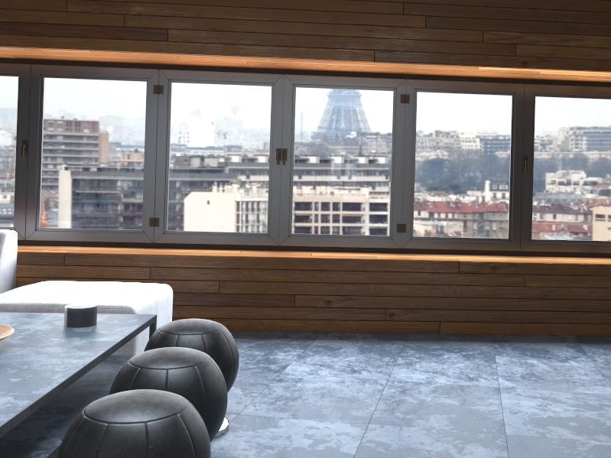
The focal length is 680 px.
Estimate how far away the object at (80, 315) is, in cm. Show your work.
Edges: (64, 315), (97, 315)
Physical size ≈ 13.9 cm
Size in the image = 97 − 64 = 33 px
Depth = focal length × physical size ÷ size in the image = 680 × 13.9 ÷ 33 = 286.4 cm
